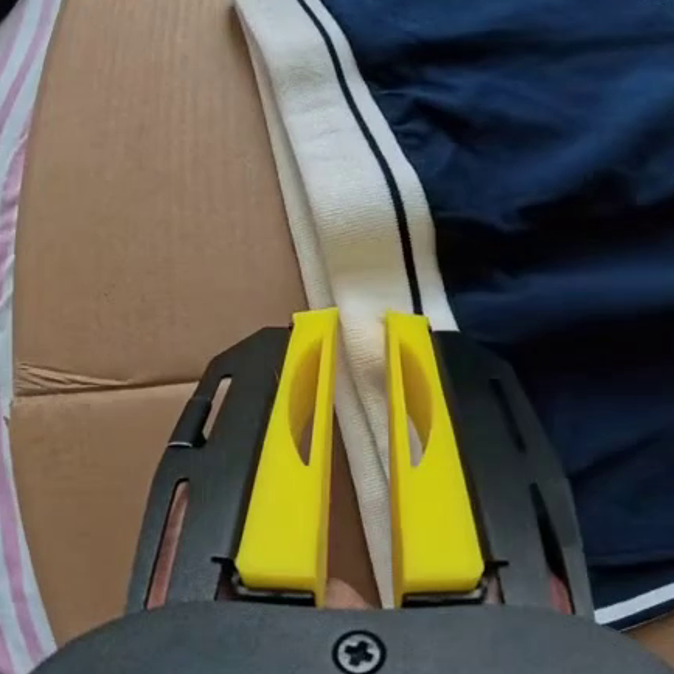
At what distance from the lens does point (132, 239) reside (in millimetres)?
457

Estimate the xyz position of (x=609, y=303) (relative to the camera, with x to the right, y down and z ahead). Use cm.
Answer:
(26.5, -3.1, 37.5)

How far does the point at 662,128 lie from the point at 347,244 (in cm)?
39.7

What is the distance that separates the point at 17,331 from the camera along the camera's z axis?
1.521 ft

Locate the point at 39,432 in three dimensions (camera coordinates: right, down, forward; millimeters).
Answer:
(-351, 115, 441)

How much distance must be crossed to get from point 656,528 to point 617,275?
0.882 feet

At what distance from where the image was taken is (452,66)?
417mm

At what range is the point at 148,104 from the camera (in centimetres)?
47.6

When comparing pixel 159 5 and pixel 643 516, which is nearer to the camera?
pixel 643 516

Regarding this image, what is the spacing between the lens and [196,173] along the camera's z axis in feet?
1.500

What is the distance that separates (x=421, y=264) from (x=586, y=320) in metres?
0.169

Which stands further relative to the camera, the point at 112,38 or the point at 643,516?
the point at 112,38

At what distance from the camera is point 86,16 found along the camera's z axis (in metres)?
0.515

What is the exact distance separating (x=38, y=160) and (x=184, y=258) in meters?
0.297

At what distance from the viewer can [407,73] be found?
0.420m

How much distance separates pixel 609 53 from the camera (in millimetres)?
402

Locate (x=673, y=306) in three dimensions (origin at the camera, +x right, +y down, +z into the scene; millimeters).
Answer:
(341, -28, 364)

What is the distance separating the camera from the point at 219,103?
0.465 meters

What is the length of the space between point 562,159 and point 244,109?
35.8 cm

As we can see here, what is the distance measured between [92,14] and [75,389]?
0.579 m
